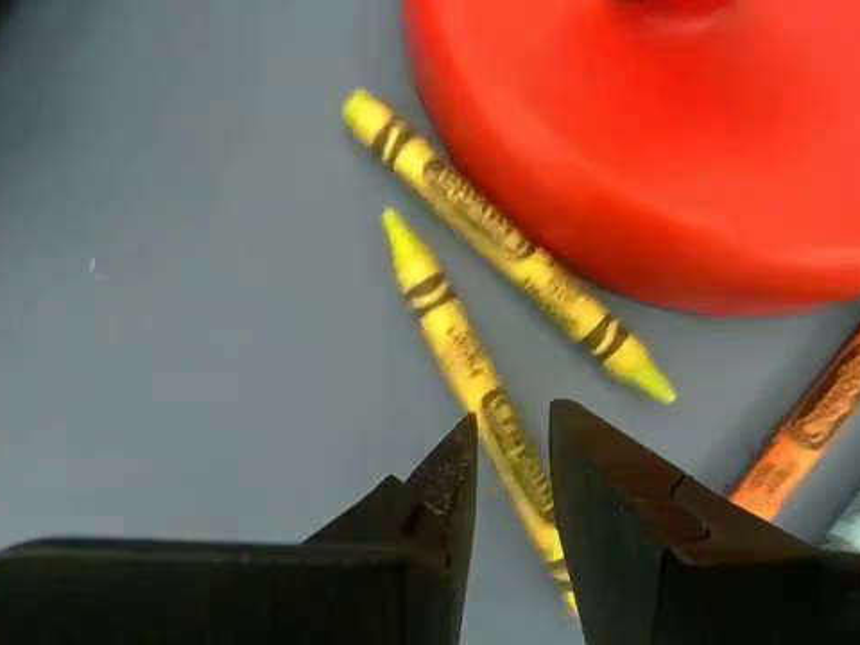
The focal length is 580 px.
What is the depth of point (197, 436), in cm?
11.7
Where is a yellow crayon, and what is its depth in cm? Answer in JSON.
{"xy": [464, 208], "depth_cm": 11.9}
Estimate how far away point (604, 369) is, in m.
0.123
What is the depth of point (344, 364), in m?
0.121
